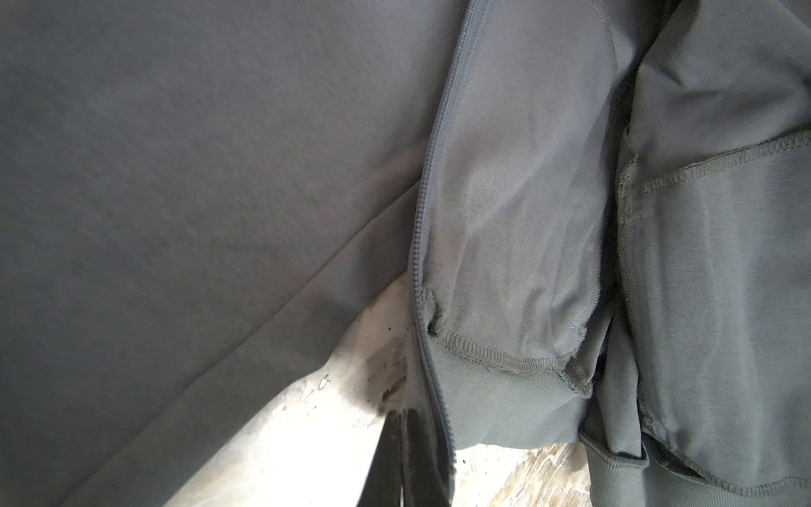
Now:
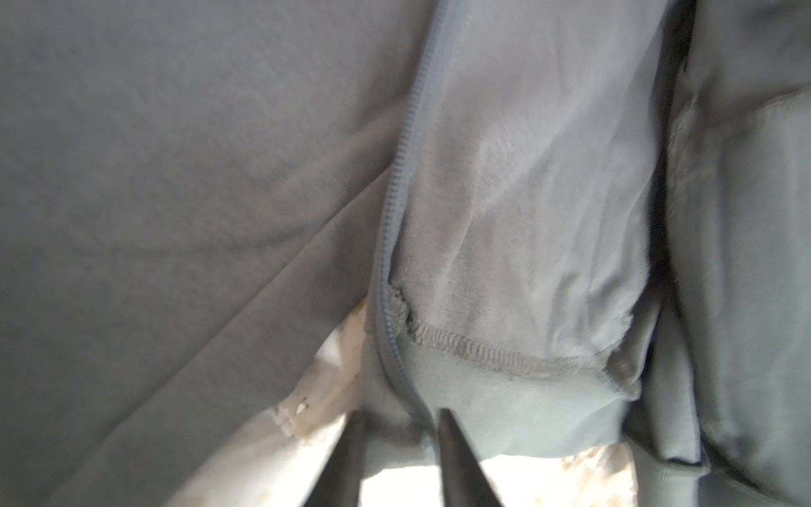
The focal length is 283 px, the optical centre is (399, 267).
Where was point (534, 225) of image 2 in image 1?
[510, 246]
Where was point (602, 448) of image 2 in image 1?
[562, 445]
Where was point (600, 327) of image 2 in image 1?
[560, 336]
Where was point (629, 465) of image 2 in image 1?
[584, 466]
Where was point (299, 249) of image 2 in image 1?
[335, 252]
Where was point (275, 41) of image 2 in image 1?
[331, 100]
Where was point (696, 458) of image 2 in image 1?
[639, 452]
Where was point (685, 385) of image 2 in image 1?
[631, 389]
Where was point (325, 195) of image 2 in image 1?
[356, 212]
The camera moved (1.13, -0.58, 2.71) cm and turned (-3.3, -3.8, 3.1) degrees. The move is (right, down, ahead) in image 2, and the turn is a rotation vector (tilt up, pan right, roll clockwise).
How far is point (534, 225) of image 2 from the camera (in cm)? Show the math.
Match in image 1: (510, 246)
Lens distortion: small
With the camera's turn undone = (510, 246) rotated by (3.3, 3.8, -3.1) degrees = (531, 222)
Disparity in x = 531 - 534 = -3 px, too small to triangulate
Depth by eye ≈ 12.4 cm
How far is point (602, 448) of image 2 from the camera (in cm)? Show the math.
Match in image 1: (562, 445)
Lens distortion: small, but non-square pixels can throw off triangulation
Depth by eye ≈ 21.0 cm
